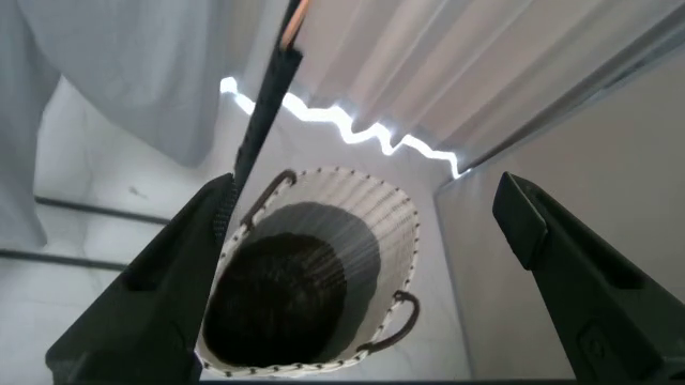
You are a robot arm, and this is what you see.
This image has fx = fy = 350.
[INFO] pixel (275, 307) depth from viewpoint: 38.2 inches.
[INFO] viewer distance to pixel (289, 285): 40.1 inches.
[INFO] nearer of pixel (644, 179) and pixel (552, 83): Pixel (644, 179).
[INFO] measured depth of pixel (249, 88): 48.7 inches.
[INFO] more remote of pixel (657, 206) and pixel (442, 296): Pixel (442, 296).
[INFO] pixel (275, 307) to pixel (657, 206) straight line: 40.0 inches.
